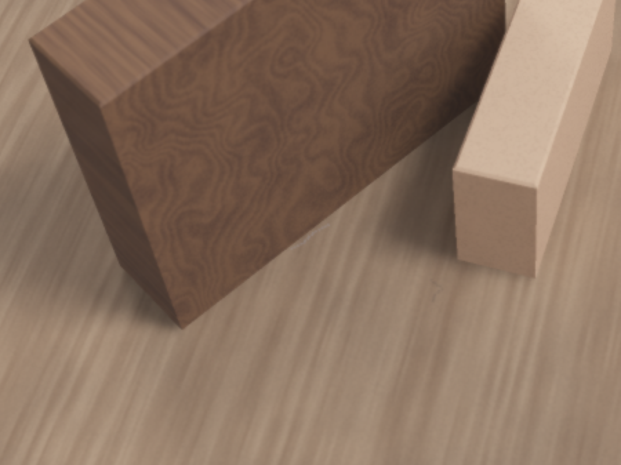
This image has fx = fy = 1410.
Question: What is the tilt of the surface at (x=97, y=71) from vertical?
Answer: 90 degrees

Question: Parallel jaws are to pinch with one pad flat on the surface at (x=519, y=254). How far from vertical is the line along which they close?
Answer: 90 degrees

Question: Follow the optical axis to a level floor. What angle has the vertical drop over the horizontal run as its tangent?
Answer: 55 degrees

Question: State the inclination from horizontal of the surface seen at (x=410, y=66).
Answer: 90 degrees

